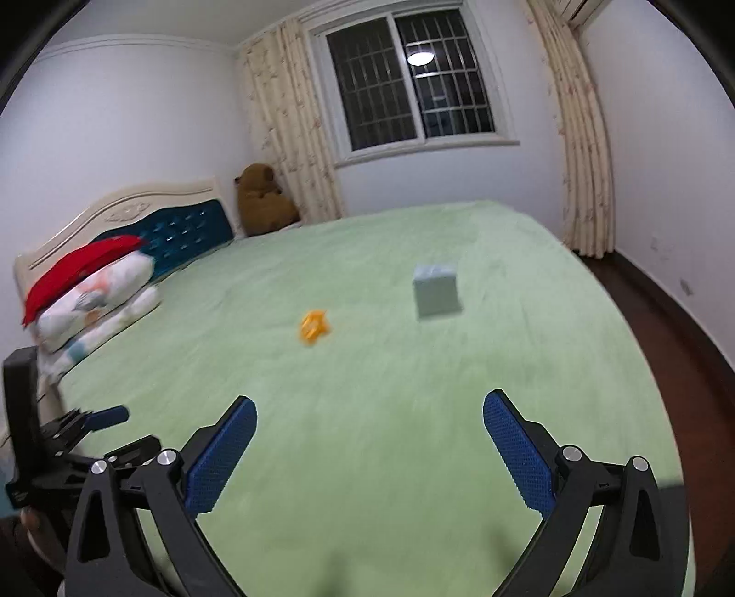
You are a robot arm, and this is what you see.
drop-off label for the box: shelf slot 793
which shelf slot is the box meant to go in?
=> the box should go in shelf slot 793.
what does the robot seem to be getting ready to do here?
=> pick up a small object
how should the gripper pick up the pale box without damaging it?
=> grip opposite sides gently
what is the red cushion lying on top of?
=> a white patterned pillow
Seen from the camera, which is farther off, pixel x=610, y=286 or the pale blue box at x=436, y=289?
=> pixel x=610, y=286
